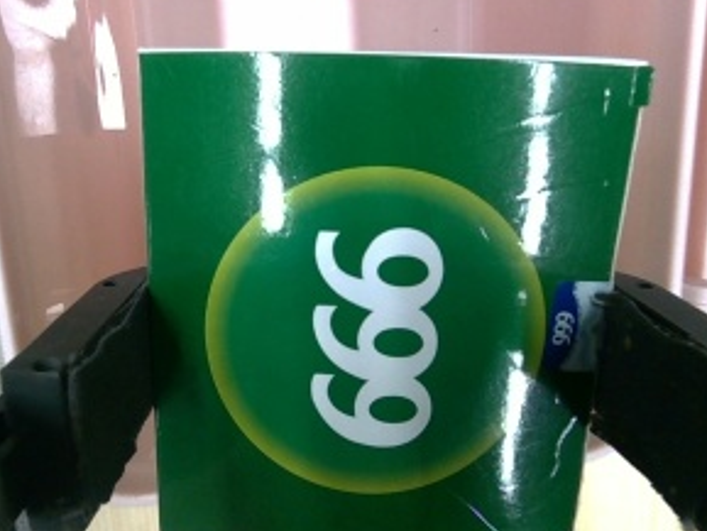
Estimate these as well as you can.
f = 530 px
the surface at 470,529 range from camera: 3.5 inches
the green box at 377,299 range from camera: 3.1 inches
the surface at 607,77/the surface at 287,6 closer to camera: the surface at 607,77
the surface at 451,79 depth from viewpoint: 2.9 inches
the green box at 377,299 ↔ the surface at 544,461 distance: 1.5 inches
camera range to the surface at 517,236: 3.1 inches
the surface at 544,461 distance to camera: 3.4 inches
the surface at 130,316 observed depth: 3.0 inches
